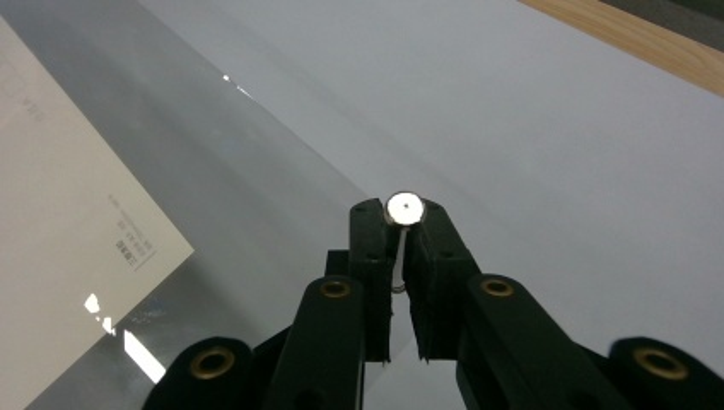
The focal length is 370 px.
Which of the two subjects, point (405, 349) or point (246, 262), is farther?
point (246, 262)

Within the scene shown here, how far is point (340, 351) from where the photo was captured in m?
0.054

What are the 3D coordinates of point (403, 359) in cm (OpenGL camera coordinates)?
(2.2, -7.9, -19.0)

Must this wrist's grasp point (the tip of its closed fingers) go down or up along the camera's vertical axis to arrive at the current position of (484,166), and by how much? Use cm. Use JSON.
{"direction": "up", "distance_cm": 3.1}

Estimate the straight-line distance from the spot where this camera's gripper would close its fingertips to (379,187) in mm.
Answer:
121

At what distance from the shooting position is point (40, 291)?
8.26 inches

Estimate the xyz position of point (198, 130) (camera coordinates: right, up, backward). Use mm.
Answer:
(-112, 51, -254)

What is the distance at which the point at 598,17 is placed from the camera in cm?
30.4

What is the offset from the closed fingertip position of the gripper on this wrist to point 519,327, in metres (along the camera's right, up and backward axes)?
(0.016, -0.013, 0.054)

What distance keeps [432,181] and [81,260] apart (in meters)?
0.215

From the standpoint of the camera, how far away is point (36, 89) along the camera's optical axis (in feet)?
0.897

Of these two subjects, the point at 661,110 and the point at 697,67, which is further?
the point at 697,67

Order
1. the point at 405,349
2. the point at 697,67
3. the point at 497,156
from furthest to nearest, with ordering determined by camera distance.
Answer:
the point at 697,67, the point at 497,156, the point at 405,349

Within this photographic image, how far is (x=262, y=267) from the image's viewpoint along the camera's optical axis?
21.2cm

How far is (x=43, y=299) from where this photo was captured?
0.208 m

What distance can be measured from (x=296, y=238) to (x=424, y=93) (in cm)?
13.5

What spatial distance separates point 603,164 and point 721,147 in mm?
78

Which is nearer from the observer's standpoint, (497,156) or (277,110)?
(497,156)

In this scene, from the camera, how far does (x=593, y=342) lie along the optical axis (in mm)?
191

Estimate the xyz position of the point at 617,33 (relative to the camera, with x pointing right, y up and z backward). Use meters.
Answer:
(0.208, 0.139, -0.300)

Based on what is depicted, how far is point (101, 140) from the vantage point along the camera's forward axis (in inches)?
9.95

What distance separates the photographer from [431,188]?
0.756ft

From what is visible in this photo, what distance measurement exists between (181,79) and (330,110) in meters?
0.116

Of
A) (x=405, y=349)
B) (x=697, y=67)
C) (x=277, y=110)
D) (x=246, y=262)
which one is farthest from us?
(x=697, y=67)

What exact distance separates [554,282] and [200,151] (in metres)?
0.232

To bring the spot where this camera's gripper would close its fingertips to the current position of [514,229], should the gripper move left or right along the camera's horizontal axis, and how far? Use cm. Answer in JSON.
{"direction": "right", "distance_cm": 8.1}

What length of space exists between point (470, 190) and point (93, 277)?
0.228 metres
